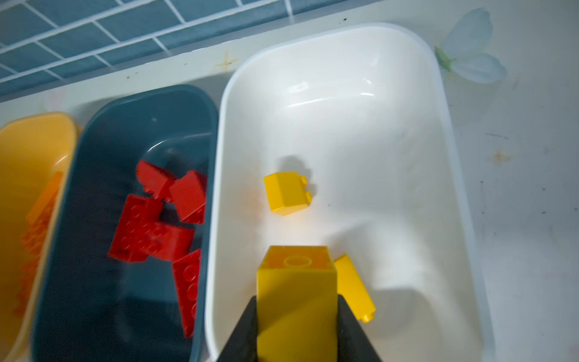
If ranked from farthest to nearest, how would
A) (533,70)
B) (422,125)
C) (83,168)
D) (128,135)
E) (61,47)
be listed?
(61,47) → (128,135) → (83,168) → (533,70) → (422,125)

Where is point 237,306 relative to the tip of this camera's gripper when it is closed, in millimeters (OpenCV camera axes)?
(-43, 36, 66)

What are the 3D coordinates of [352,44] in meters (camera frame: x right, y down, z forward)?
(0.048, -0.111, 0.169)

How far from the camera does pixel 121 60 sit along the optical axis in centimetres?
36.0

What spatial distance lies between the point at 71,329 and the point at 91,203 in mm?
110

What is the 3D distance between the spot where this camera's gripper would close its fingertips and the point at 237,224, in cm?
9.4

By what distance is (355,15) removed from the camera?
243 mm

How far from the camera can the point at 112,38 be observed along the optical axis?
0.322 meters

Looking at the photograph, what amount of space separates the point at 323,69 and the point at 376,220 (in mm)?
139

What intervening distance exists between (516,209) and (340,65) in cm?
18.5

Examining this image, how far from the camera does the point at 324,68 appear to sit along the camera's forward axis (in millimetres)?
190

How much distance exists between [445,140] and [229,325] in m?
0.187

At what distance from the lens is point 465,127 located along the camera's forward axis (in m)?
0.188

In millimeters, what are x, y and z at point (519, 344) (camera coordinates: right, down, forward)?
(164, 107, 147)

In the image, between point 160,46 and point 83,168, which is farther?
point 160,46

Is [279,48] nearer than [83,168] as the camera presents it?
Yes

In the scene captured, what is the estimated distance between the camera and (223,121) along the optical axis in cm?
17.1

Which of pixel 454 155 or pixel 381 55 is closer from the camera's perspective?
pixel 454 155

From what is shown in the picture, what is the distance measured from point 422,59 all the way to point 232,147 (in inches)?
6.18

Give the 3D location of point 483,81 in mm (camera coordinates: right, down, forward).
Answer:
(179, -94, 192)

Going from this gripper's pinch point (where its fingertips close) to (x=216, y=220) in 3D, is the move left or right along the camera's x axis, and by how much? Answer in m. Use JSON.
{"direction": "left", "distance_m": 0.057}

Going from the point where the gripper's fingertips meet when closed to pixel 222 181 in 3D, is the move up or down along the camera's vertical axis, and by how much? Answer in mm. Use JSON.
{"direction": "up", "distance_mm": 55}

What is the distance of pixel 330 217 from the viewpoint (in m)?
0.195

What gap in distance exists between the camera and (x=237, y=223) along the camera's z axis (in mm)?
174

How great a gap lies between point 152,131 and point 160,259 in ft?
0.465

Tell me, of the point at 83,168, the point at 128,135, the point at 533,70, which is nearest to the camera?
the point at 533,70

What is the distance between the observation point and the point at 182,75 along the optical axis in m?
0.291
